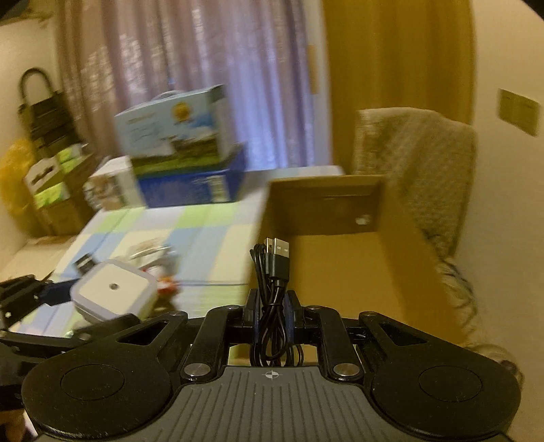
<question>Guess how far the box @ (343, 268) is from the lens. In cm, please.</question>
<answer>43.2 centimeters.</answer>
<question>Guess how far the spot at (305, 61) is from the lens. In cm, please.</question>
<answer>118.3 centimeters.</answer>
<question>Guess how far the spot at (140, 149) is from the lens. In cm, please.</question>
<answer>57.7 centimeters.</answer>
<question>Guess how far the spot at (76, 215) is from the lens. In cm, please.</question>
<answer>109.4 centimeters.</answer>
